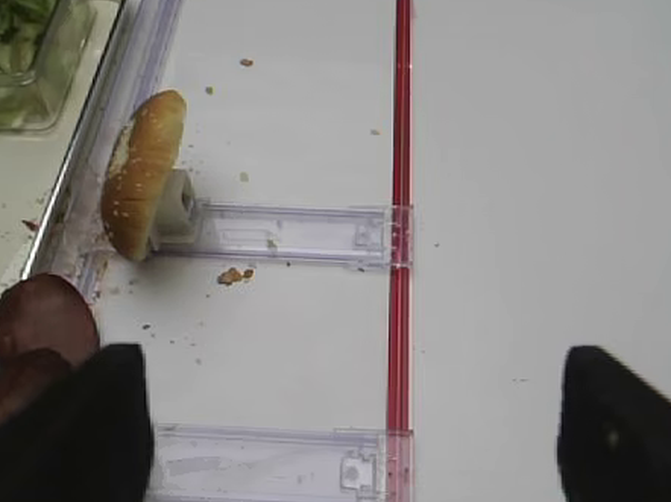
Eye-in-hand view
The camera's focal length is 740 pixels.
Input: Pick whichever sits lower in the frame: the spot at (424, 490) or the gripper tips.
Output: the spot at (424, 490)
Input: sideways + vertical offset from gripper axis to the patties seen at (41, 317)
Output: 0.140 meters left; 0.099 meters down
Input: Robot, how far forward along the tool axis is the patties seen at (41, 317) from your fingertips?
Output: 0.193 meters
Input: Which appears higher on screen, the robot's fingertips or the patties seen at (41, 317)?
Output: the patties seen at (41, 317)
